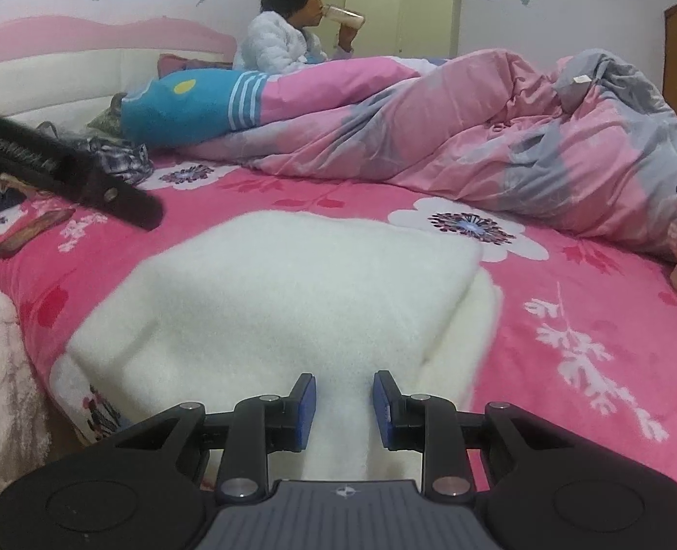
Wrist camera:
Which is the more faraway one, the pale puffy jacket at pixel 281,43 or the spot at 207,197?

the pale puffy jacket at pixel 281,43

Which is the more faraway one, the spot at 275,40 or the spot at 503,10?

the spot at 503,10

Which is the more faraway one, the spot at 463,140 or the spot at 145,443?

the spot at 463,140

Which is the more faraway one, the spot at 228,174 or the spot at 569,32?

the spot at 569,32

